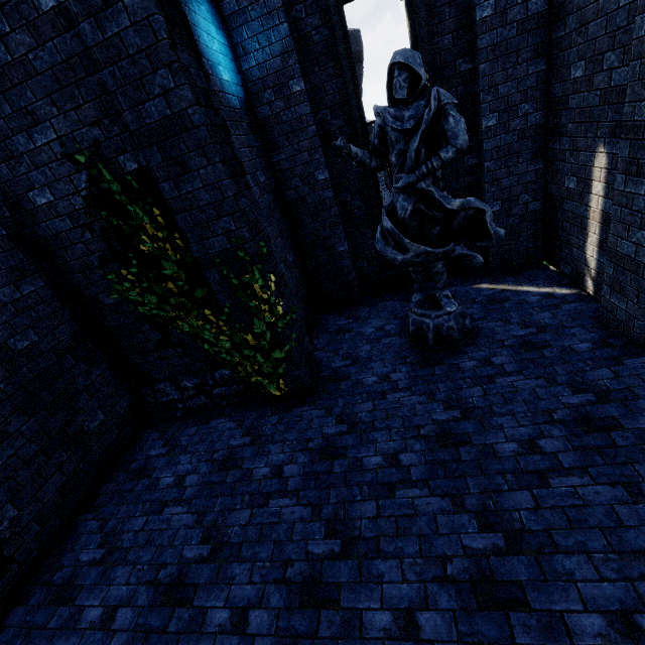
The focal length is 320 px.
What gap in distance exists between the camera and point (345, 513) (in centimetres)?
348

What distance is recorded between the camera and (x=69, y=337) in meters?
4.94

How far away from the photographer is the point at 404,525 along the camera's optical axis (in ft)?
10.5

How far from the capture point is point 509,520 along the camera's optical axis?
297cm

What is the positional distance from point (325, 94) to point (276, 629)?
7505mm

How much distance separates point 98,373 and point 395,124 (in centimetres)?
580

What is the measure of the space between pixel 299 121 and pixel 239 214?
3.16 meters

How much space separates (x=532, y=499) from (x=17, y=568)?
578cm

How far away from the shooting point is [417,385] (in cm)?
479

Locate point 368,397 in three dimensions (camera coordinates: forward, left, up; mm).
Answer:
(4879, -694, -1136)

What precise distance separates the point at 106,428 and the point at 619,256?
25.7ft

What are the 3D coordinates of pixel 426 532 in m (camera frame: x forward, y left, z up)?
(3.09, -1.00, -2.01)

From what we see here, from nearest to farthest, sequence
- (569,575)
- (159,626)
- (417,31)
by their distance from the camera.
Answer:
(569,575) < (159,626) < (417,31)

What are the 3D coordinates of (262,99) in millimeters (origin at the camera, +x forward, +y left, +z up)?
(5789, 1076, 4007)

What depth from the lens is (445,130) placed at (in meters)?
3.93

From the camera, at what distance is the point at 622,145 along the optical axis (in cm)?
372

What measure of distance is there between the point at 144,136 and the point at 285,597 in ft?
16.1

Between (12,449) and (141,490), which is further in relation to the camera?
(141,490)

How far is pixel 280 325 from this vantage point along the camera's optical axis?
4562 mm

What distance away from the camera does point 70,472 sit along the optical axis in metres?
4.57

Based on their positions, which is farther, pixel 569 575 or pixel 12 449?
pixel 12 449

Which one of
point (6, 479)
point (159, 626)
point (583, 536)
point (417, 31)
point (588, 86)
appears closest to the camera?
point (583, 536)

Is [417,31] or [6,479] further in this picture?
[417,31]
